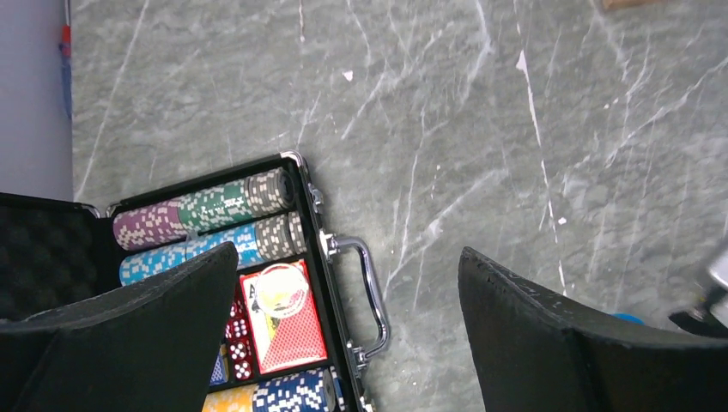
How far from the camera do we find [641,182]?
347mm

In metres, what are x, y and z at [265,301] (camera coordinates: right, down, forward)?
(-0.091, 0.087, 0.344)

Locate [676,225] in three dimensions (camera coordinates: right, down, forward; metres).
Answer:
(0.291, 0.016, 0.340)

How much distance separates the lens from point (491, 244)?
0.356m

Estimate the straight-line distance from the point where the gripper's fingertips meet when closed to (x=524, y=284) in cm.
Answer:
6.9

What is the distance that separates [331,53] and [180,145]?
193mm

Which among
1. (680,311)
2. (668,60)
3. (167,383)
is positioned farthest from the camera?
(668,60)

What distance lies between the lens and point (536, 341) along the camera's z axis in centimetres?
8.1

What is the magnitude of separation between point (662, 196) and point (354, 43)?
337mm

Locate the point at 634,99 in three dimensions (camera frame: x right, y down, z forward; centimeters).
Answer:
(26.5, -10.6, 35.7)

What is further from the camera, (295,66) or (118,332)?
(295,66)

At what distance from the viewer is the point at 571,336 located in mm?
68

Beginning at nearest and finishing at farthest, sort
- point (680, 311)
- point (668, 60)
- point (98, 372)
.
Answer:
point (98, 372), point (680, 311), point (668, 60)

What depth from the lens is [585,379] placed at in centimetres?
6.3

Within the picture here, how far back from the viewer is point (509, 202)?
35.9cm

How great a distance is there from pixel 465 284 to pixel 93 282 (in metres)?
0.360

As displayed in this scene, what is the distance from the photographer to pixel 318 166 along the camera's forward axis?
38.4cm

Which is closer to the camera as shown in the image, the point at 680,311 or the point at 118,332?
the point at 118,332

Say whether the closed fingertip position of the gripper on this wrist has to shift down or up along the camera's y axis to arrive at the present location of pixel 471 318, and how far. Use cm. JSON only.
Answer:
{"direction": "down", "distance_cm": 2.1}

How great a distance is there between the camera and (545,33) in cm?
37.4

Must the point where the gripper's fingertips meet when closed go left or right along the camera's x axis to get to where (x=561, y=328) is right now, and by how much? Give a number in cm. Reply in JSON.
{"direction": "right", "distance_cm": 4.5}

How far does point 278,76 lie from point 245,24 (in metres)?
0.076

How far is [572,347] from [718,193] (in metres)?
0.399

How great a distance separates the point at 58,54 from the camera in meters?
0.458

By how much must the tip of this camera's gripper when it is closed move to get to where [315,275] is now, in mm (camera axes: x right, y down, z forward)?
(-37, 43, 185)

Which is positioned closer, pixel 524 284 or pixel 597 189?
pixel 524 284

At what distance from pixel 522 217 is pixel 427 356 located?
161 millimetres
